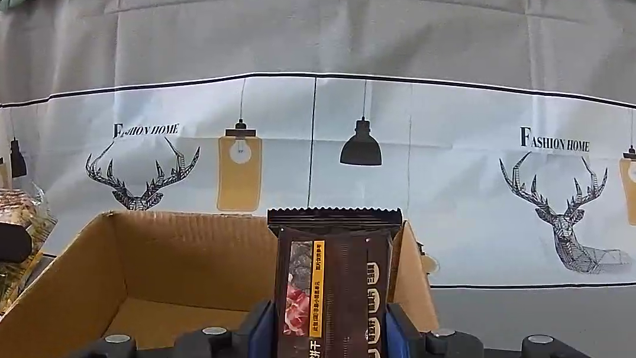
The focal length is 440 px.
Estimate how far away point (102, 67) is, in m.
0.593
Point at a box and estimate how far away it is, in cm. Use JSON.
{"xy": [56, 303], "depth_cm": 29.3}
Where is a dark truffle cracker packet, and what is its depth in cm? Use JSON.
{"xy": [331, 321], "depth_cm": 12.3}
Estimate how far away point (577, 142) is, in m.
0.586
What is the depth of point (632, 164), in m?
0.581
